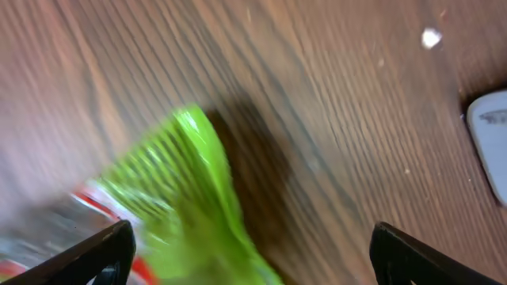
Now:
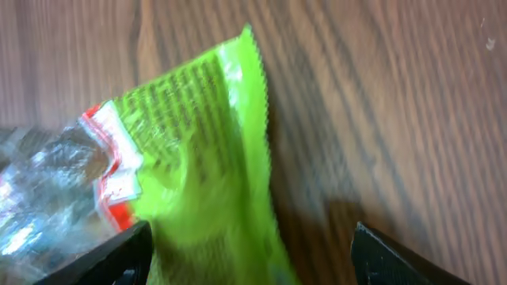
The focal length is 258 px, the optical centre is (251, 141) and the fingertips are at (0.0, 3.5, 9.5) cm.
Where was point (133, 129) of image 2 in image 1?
[125, 197]
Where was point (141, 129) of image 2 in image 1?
[132, 196]
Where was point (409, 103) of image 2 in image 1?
[332, 119]
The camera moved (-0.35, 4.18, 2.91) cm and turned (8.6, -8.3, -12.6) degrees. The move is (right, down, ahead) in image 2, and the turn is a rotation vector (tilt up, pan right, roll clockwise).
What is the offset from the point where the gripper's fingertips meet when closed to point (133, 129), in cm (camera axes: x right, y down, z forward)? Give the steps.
Match in image 1: (125, 197)
Lens distortion: small
With the camera's turn undone = (125, 197) rotated by (-8.6, 8.3, 12.6) degrees = (152, 209)
Shift in y = 209 - 129 = 80 px
Pixels from centre = 209 - 141 = 68 px
Depth = (focal length · move down - pixels from centre · move ahead) / shift = (258 · 4.18 - 68 · 2.91) / 80 = (1078.44 - 197.88) / 80 = 880.56 / 80 = 11.0 cm
Right of the camera = (x - centre x) · depth / focal length = (133 - 251) · 11.0 / 258 = -5.0 cm
Down from the camera = (y - centre y) · depth / focal length = (129 - 141) · 11.0 / 258 = -0.5 cm
Offset = (right, down, depth) - fingertips = (-5.0, -0.5, 11.0) - (0.0, 3.5, 9.5) = (-5.0, -4.0, 1.5) cm
If I closed now, would that point be between the fingertips? no
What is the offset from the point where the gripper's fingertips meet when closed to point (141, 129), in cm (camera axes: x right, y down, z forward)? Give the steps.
Match in image 1: (132, 196)
Lens distortion: small
With the camera's turn undone = (132, 196) rotated by (-8.6, 8.3, 12.6) degrees = (158, 210)
Shift in y = 210 - 129 = 81 px
Pixels from centre = 210 - 141 = 69 px
Depth = (focal length · move down - pixels from centre · move ahead) / shift = (258 · 4.18 - 69 · 2.91) / 81 = (1078.44 - 200.79) / 81 = 877.65 / 81 = 10.8 cm
Right of the camera = (x - centre x) · depth / focal length = (141 - 251) · 10.8 / 258 = -4.6 cm
Down from the camera = (y - centre y) · depth / focal length = (129 - 141) · 10.8 / 258 = -0.5 cm
Offset = (right, down, depth) - fingertips = (-4.6, -0.5, 10.8) - (0.0, 3.5, 9.5) = (-4.6, -4.0, 1.3) cm
If I closed now, would that point be between the fingertips? no
